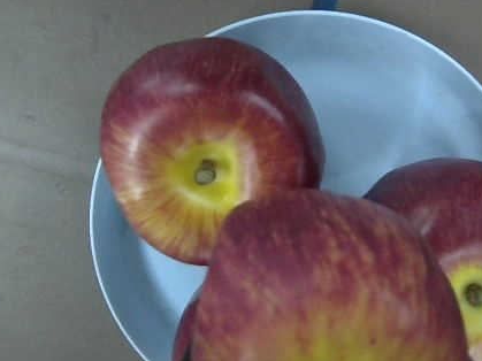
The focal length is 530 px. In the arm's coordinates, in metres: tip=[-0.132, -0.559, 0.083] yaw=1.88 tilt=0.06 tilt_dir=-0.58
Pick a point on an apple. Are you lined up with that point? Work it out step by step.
Apple: at (322, 330)
Going straight down, the gripper lands at: (314, 249)
Offset right in the image ≈ -0.001 m
Offset up in the image ≈ 0.032 m, ignoring height (the point only appears below the landing spot because of the viewpoint)
Image right, in the arm's axes = (cos(yaw), sin(yaw)) = (cos(1.88), sin(1.88)) = (-0.304, 0.953)
Image up, in the arm's axes = (-sin(yaw), cos(yaw)) = (-0.953, -0.304)
Move = offset right × image right + offset up × image up = -0.001 × (-0.304, 0.953) + 0.032 × (-0.953, -0.304) = (-0.030, -0.011) m
Goal = tip + move = (-0.132, -0.559) + (-0.030, -0.011) = (-0.162, -0.570) m
Distance to move = √((-0.030)² + (-0.011)²) = 0.032 m
Lined up (within 0.02 m)? 0.032 ≥ 0.02, so no
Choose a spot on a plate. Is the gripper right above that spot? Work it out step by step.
Plate: at (403, 110)
Going straight down, the gripper lands at: (314, 249)
Offset right in the image ≈ 0.038 m
Offset up in the image ≈ 0.063 m
Image right, in the arm's axes = (cos(yaw), sin(yaw)) = (cos(1.88), sin(1.88)) = (-0.304, 0.953)
Image up, in the arm's axes = (-sin(yaw), cos(yaw)) = (-0.953, -0.304)
Move = offset right × image right + offset up × image up = 0.038 × (-0.304, 0.953) + 0.063 × (-0.953, -0.304) = (-0.072, 0.017) m
Goal = tip + move = (-0.132, -0.559) + (-0.072, 0.017) = (-0.204, -0.542) m
Distance to move = √((-0.072)² + 0.017²) = 0.074 m
Lined up (within 0.02 m)? 0.074 ≥ 0.02, so no
